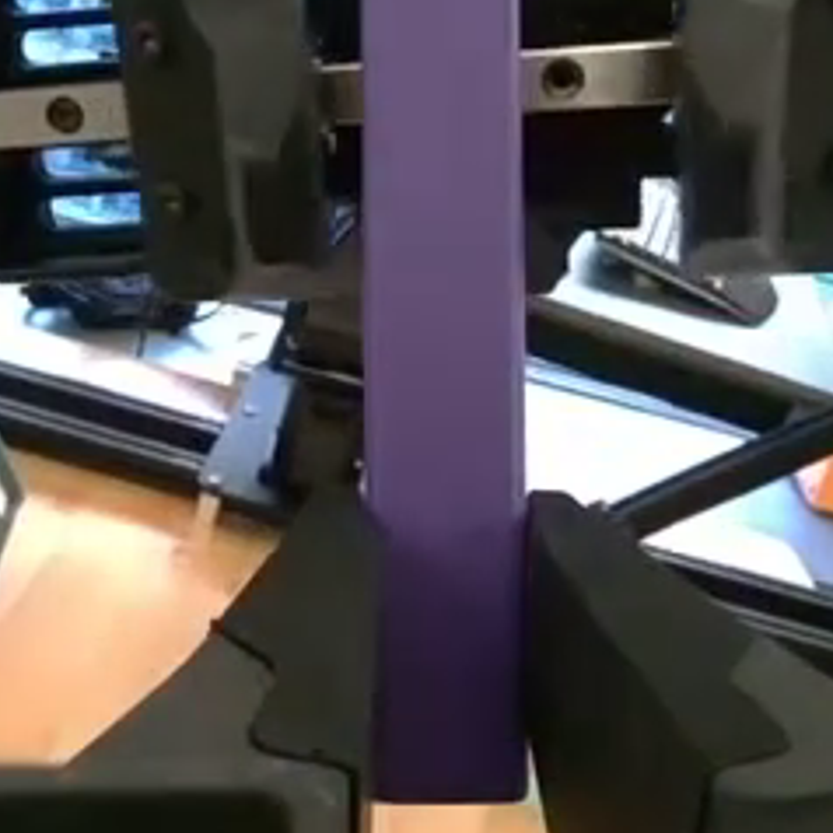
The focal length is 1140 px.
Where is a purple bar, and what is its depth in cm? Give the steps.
Position in the image: (442, 190)
Endpoints: (365, 383), (519, 383)
Size in pixels = 519 − 365 = 154 px
Real size ≈ 1.4 cm
Distance from the camera = focal length × real size ÷ size in pixels = 1140 × 1.4 ÷ 154 = 10.4 cm
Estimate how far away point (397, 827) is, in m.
0.461
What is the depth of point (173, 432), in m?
0.698
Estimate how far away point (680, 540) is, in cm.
75.1
